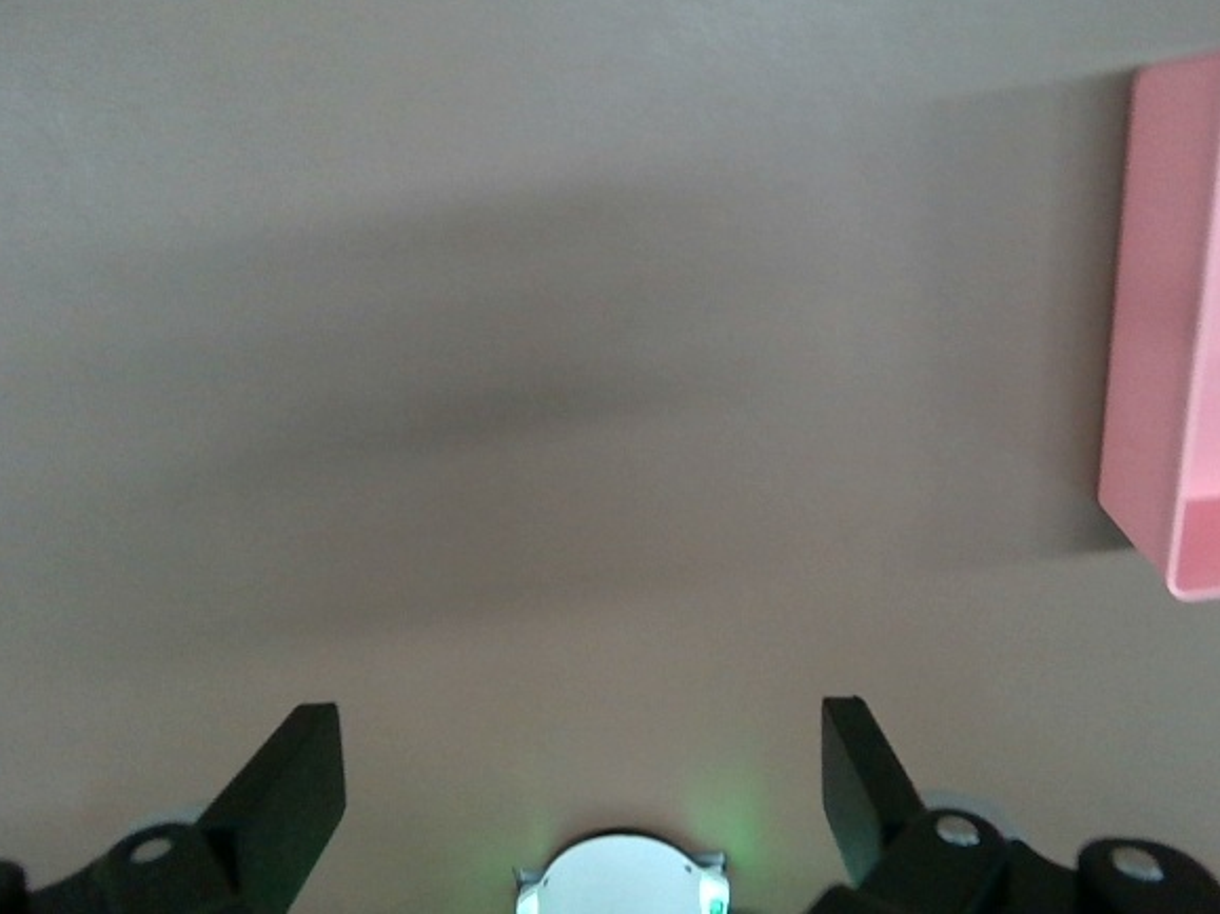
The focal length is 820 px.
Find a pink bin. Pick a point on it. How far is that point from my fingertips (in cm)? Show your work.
Where the fingertips would meet: pixel (585, 708), depth ≈ 16.4 cm
Pink bin: pixel (1204, 487), depth ≈ 57.6 cm
Forward = object depth − fingertip depth = 57.6 − 16.4 = 41.2 cm
Right of the fingertips ≈ 41.3 cm
Down from the fingertips ≈ -0.6 cm
Straight-line distance = √(forward² + right² + down²) = √(41.2² + 41.3² + (-0.6)²) = 58.3 cm
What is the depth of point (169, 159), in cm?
50.4
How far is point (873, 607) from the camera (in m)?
0.62
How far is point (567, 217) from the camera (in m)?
0.52
